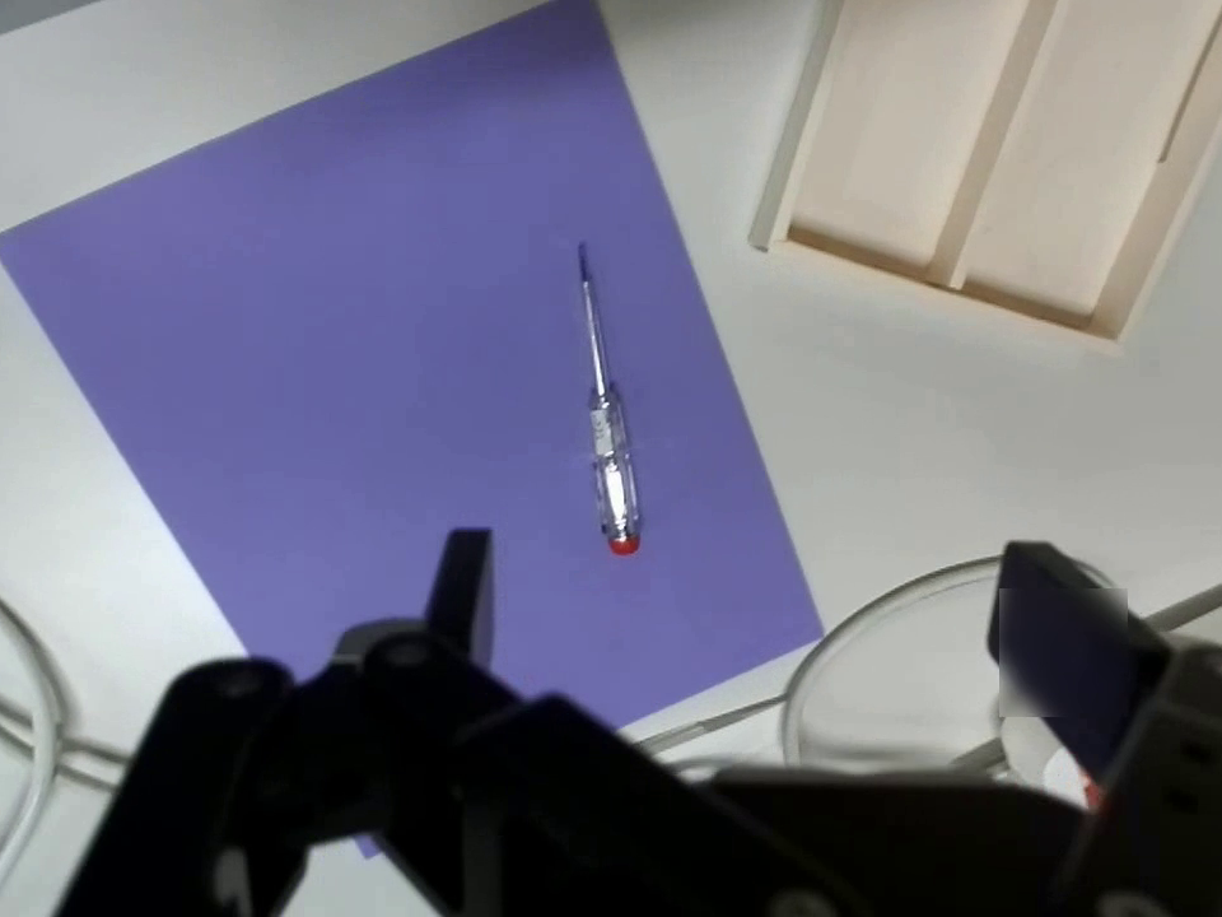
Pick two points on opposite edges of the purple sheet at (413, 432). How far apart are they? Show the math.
Real size ≈ 25.7 cm
Edge pixels: (171, 530), (706, 315)
Size in the image = √((706 − 171)² + (530 − 315)²) = 577 px
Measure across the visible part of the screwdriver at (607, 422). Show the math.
Real size ≈ 14.3 cm
Edge pixels: (585, 243), (624, 554)
Size in the image = √((624 − 585)² + (554 − 243)²) = 313 px
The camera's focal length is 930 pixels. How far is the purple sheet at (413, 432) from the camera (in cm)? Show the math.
Depth = focal length × real size / size in the image = 930 × 25.7 / 577 = 41.4 cm
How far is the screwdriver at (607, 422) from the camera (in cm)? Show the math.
Depth = focal length × real size / size in the image = 930 × 14.3 / 313 = 42.5 cm
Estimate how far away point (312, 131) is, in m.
0.374
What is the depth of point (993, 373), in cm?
45.3
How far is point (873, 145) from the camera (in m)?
0.409
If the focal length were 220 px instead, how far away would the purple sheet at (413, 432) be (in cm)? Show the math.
Depth = focal length × real size / size in the image = 220 × 25.7 / 577 = 9.8 cm
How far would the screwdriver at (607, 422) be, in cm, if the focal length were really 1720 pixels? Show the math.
Depth = focal length × real size / size in the image = 1720 × 14.3 / 313 = 78.6 cm
